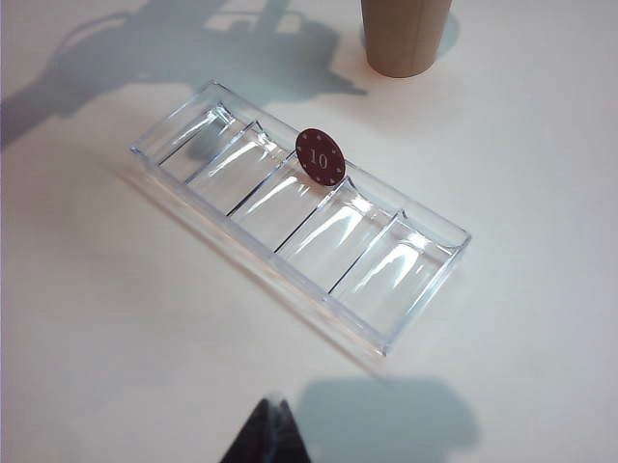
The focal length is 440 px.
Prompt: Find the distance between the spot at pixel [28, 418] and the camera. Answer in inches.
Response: Roughly 9.1 inches from the viewpoint.

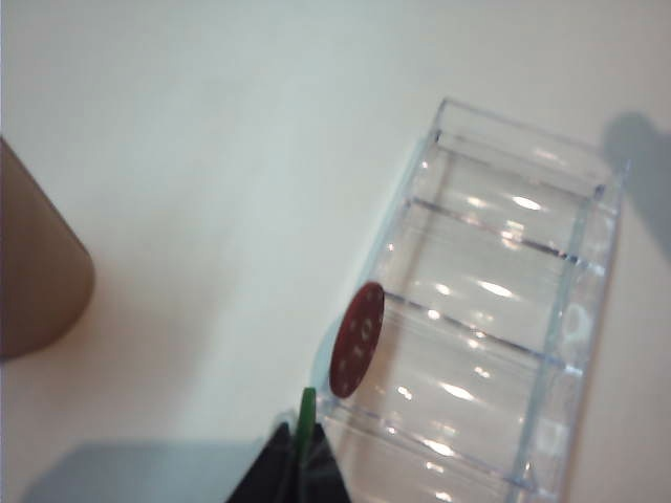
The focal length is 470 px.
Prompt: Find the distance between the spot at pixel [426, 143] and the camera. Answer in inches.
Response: Roughly 8.3 inches from the viewpoint.

